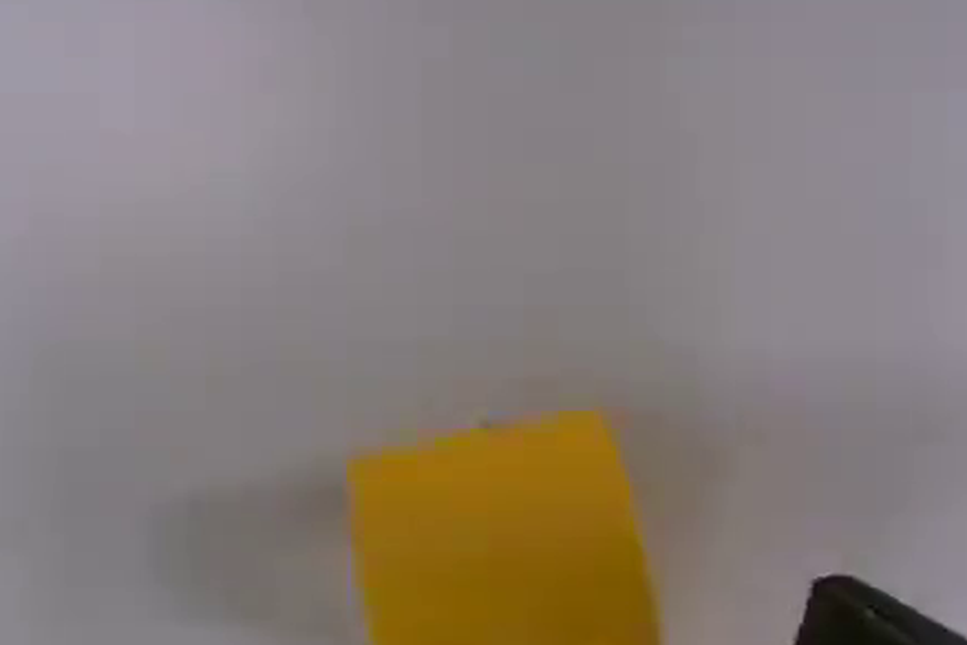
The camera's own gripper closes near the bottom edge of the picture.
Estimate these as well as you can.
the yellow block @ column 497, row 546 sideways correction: Right: 11 millimeters.
